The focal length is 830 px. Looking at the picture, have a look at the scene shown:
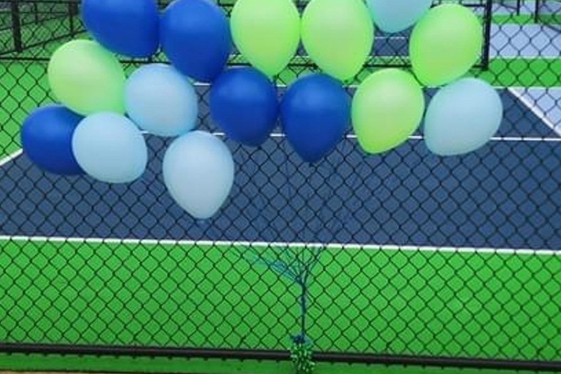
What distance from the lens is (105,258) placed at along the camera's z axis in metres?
5.25

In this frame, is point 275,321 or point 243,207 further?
point 243,207

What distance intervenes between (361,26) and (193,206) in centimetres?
95

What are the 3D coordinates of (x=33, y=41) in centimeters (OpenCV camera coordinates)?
(-447, -264, 1515)

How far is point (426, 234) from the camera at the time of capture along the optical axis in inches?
222

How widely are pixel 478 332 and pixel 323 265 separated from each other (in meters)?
1.15

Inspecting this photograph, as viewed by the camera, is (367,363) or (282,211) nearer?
(367,363)

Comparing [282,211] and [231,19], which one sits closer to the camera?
[231,19]

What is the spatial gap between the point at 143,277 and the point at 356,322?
1.36 metres

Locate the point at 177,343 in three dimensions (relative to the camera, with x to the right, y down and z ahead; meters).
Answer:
(-0.52, 0.80, 4.23)

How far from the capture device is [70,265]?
16.8 ft

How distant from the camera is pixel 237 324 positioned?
14.5ft

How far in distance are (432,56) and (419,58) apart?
0.07 meters

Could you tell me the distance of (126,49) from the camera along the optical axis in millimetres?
3128

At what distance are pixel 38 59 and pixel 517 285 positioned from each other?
357 inches

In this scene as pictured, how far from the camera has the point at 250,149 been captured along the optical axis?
320 inches

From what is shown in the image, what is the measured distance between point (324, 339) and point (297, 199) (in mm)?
2520

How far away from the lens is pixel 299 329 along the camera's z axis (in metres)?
4.35

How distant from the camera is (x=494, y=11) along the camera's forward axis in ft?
70.8

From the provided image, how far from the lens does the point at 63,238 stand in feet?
18.3

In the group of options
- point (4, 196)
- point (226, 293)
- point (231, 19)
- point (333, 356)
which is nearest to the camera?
point (231, 19)

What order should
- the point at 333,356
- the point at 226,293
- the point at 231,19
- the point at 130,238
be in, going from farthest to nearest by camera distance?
the point at 130,238 > the point at 226,293 > the point at 333,356 > the point at 231,19

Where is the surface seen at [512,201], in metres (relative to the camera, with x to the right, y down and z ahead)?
(1.78, 0.11, 6.35)
